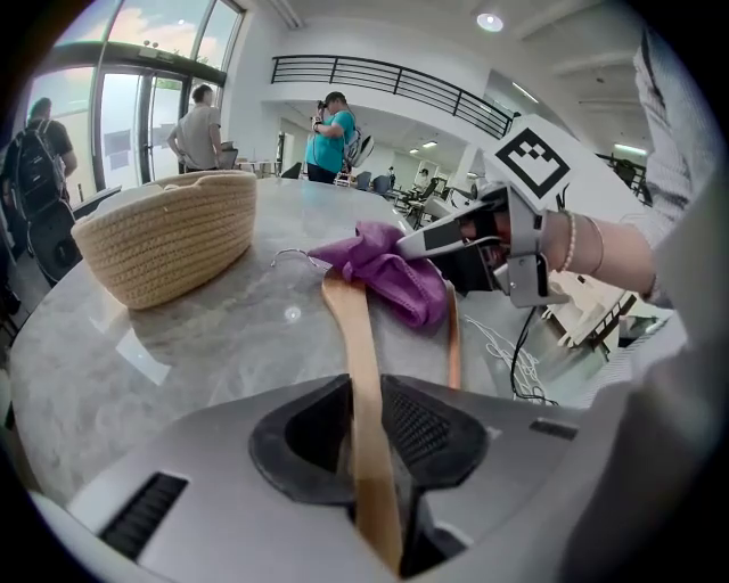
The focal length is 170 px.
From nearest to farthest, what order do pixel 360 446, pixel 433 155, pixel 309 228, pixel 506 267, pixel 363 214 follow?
pixel 360 446 < pixel 506 267 < pixel 309 228 < pixel 363 214 < pixel 433 155

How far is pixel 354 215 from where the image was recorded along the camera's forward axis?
17.12 inches

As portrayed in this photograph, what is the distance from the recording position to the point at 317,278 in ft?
0.622

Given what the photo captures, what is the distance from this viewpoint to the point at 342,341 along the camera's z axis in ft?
0.442

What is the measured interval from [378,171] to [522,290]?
6557 millimetres

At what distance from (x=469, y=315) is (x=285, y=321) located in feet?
5.965

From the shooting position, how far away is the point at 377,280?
17.5cm

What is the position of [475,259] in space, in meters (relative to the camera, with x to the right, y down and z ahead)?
(0.126, -0.036, 0.172)

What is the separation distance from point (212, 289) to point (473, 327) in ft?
5.799

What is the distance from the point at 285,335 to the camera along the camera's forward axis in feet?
0.415

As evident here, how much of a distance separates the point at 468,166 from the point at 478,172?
1933mm

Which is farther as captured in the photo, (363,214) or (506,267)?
(363,214)

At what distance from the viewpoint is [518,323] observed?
1658mm

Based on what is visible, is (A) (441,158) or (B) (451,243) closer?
(B) (451,243)

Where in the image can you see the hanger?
[351, 342]

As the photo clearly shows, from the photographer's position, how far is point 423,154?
481.0 centimetres

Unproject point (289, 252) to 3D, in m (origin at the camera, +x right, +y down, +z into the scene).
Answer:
(-0.100, -0.053, 0.221)

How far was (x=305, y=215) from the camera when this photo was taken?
1.158ft
